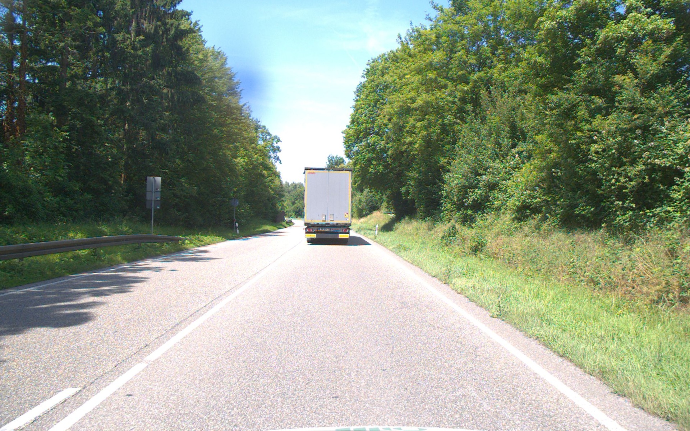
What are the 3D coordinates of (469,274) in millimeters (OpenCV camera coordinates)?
(2913, 1466, 14191)

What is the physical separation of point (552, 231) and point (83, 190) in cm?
2371

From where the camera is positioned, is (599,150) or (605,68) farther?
(605,68)

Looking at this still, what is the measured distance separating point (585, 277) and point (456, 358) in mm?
8285

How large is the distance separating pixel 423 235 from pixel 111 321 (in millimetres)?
30133

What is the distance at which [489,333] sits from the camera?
311 inches

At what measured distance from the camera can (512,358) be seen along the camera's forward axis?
6.54m

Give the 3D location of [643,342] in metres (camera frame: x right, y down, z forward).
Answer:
(3.23, 1.37, 6.39)

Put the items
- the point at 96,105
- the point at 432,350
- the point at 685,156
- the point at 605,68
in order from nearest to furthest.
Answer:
the point at 432,350 < the point at 685,156 < the point at 605,68 < the point at 96,105

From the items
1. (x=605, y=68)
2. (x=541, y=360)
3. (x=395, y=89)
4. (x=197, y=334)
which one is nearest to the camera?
(x=541, y=360)

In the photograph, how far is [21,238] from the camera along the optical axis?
18807 millimetres

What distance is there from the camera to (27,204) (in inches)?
849

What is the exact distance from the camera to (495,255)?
21804 millimetres

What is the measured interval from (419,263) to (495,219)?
814cm

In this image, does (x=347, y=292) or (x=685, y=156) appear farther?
(x=685, y=156)

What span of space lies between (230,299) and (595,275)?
26.8 ft

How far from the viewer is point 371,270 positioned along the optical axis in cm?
1704

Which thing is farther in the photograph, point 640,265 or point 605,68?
point 605,68

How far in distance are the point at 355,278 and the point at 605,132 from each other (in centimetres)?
706

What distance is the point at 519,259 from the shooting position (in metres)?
19.1

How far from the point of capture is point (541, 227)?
64.8 feet

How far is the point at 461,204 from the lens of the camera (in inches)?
1294

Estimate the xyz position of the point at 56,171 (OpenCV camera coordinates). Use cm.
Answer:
(-1297, -172, 2556)
